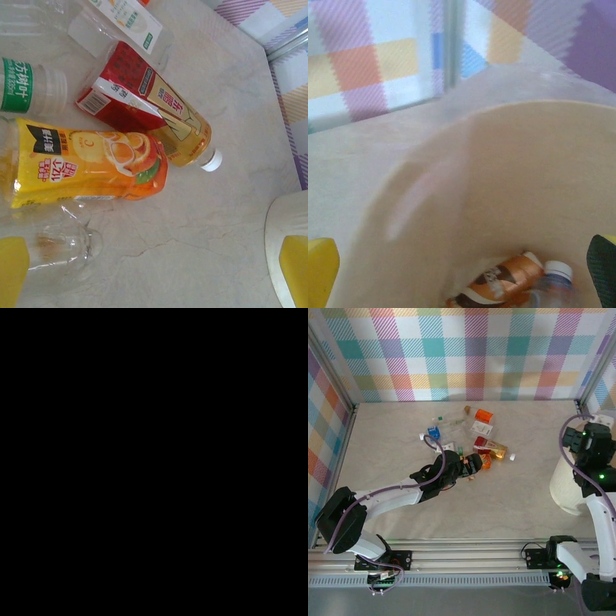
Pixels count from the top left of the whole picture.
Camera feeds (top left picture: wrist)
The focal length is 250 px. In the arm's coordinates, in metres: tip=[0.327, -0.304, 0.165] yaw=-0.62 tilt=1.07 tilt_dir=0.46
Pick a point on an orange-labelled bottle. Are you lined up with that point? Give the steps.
Orange-labelled bottle: at (88, 169)
Going straight down, the gripper lands at: (32, 260)
Error right in the image ≈ 0.009 m
Error up in the image ≈ 0.059 m
Image right, in the arm's axes = (cos(yaw), sin(yaw)) = (cos(-0.62), sin(-0.62)) = (0.814, -0.581)
Image up, in the arm's axes = (-sin(yaw), cos(yaw)) = (0.581, 0.814)
Move = error right × image right + error up × image up = 0.009 × (0.814, -0.581) + 0.059 × (0.581, 0.814) = (0.042, 0.043) m
Target = tip + move = (0.327, -0.304) + (0.042, 0.043) = (0.369, -0.261) m
Distance to move = √(0.042² + 0.043²) = 0.060 m
Lined up (within 0.02 m)? 0.060 ≥ 0.02, so no
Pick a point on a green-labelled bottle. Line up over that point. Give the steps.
Green-labelled bottle: at (27, 80)
Going straight down, the gripper lands at: (32, 260)
Error right in the image ≈ -0.041 m
Error up in the image ≈ 0.119 m
Image right, in the arm's axes = (cos(yaw), sin(yaw)) = (cos(-0.62), sin(-0.62)) = (0.814, -0.581)
Image up, in the arm's axes = (-sin(yaw), cos(yaw)) = (0.581, 0.814)
Move = error right × image right + error up × image up = -0.041 × (0.814, -0.581) + 0.119 × (0.581, 0.814) = (0.036, 0.121) m
Target = tip + move = (0.327, -0.304) + (0.036, 0.121) = (0.363, -0.183) m
Distance to move = √(0.036² + 0.121²) = 0.126 m
Lined up before the move (within 0.02 m)? 0.126 ≥ 0.02, so no
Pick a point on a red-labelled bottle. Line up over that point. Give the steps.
Red-labelled bottle: at (142, 102)
Going straight down, the gripper lands at: (32, 260)
Error right in the image ≈ 0.051 m
Error up in the image ≈ 0.132 m
Image right, in the arm's axes = (cos(yaw), sin(yaw)) = (cos(-0.62), sin(-0.62)) = (0.814, -0.581)
Image up, in the arm's axes = (-sin(yaw), cos(yaw)) = (0.581, 0.814)
Move = error right × image right + error up × image up = 0.051 × (0.814, -0.581) + 0.132 × (0.581, 0.814) = (0.118, 0.078) m
Target = tip + move = (0.327, -0.304) + (0.118, 0.078) = (0.445, -0.226) m
Distance to move = √(0.118² + 0.078²) = 0.141 m
Lined up before the move (within 0.02 m)? 0.141 ≥ 0.02, so no
